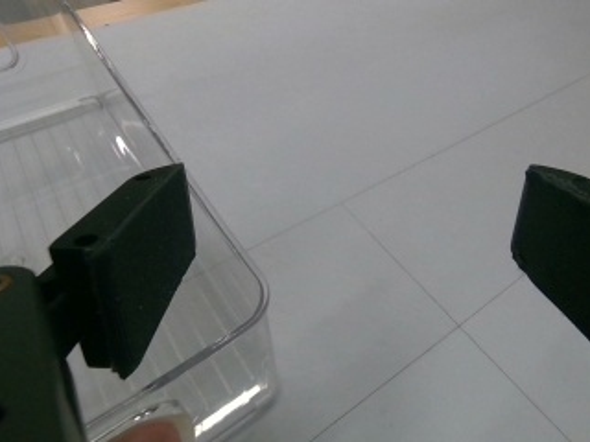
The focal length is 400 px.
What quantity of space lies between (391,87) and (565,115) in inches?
5.10

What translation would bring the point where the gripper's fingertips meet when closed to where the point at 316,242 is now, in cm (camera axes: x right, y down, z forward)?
(-0.2, 1.6, 10.2)

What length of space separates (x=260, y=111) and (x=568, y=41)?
11.83 inches

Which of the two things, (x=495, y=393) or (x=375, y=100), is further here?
(x=375, y=100)

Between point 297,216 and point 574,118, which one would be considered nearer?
point 297,216

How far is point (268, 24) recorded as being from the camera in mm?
369

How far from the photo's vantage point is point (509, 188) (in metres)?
0.23

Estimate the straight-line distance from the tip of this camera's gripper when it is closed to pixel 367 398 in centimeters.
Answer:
9.3

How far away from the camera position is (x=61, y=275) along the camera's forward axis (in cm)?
6.9

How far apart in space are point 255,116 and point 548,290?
22.9cm

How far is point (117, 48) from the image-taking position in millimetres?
342

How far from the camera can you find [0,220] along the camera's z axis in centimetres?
22.6

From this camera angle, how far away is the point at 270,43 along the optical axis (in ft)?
1.14

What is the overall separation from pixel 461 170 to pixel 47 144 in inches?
10.38

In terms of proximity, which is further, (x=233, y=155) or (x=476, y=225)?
(x=233, y=155)

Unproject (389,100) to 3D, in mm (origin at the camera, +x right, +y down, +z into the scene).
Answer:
(71, -90, 291)

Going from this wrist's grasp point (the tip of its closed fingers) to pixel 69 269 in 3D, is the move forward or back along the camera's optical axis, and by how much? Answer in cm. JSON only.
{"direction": "back", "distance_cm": 3.9}

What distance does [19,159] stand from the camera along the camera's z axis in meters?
0.26

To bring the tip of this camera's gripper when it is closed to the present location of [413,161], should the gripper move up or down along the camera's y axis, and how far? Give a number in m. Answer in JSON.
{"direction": "up", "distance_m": 0.033}

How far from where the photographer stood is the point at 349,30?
0.36 metres

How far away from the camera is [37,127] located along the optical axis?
0.28 m

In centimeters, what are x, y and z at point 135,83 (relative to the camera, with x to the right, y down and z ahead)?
(-11.7, -10.2, 30.6)

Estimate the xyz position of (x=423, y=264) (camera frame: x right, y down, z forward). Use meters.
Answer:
(0.065, 0.022, 0.199)

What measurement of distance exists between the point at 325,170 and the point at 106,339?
187 millimetres

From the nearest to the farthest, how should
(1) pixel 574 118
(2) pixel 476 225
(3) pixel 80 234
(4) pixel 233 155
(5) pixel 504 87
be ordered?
(3) pixel 80 234, (2) pixel 476 225, (4) pixel 233 155, (1) pixel 574 118, (5) pixel 504 87

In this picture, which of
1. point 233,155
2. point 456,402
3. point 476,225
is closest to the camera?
point 456,402

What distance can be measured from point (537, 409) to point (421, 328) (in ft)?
0.18
